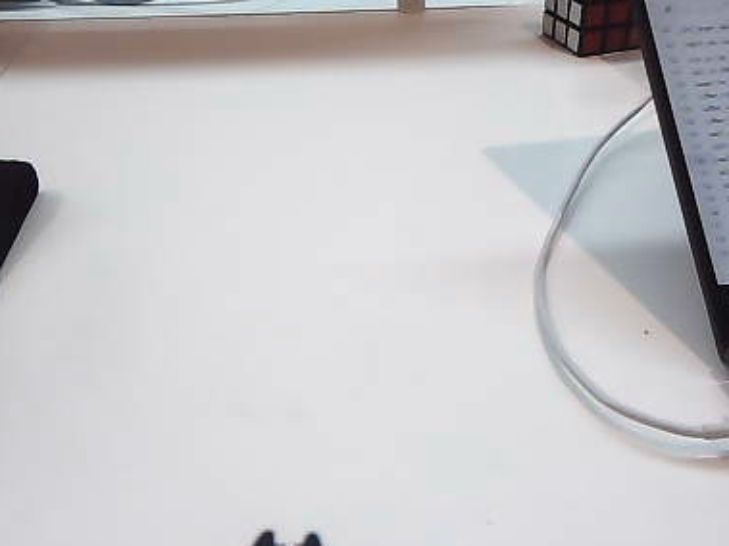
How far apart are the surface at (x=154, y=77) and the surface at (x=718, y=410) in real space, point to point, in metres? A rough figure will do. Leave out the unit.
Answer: 0.44
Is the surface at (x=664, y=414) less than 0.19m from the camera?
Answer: nope
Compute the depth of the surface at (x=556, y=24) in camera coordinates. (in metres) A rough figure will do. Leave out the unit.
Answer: 0.66
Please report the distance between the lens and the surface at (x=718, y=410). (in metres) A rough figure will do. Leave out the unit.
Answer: 0.33
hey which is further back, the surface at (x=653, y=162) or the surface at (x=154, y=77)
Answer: surface at (x=154, y=77)
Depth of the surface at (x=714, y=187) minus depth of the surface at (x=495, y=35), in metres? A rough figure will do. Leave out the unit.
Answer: -0.35
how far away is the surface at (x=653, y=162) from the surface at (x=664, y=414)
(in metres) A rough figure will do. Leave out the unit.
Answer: 0.22
